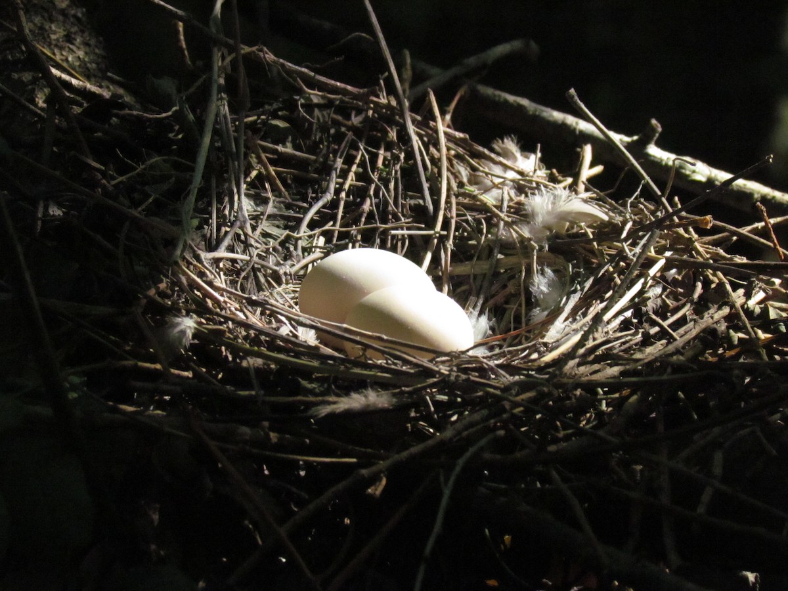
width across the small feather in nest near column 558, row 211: 2.1 centimeters
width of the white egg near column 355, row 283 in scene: 3.6 centimeters
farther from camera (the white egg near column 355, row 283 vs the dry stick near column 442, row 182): the dry stick
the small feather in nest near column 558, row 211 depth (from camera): 40.2 centimeters
